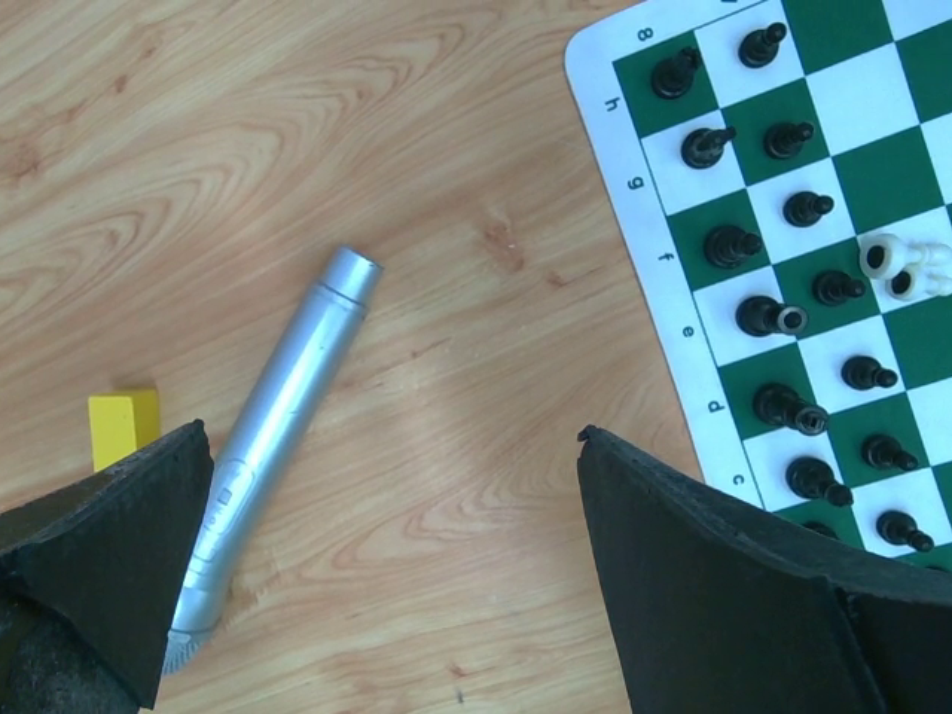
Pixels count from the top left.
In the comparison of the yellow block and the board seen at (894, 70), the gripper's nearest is the yellow block.
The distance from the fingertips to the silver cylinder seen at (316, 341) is 155 mm.
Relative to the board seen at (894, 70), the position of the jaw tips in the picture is lower.
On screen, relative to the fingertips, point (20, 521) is lower.
